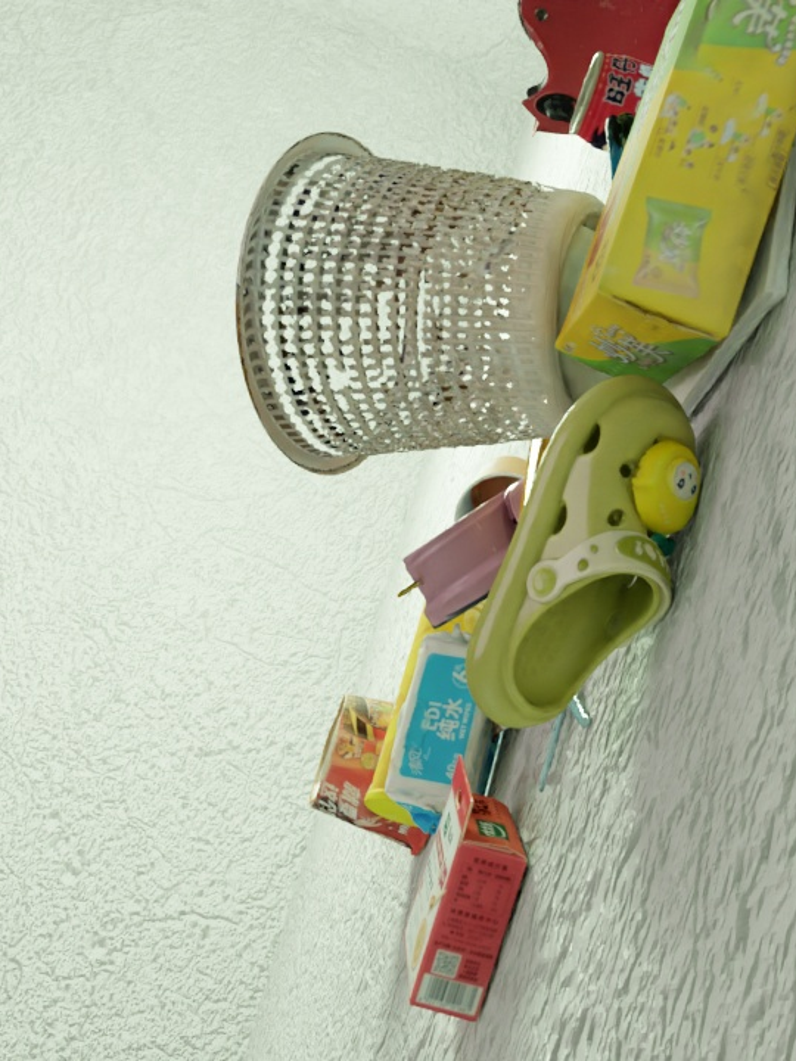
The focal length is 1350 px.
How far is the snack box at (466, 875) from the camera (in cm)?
82.9
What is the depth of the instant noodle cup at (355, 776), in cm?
123.5
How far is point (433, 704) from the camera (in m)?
1.123
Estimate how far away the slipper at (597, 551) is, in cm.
67.4
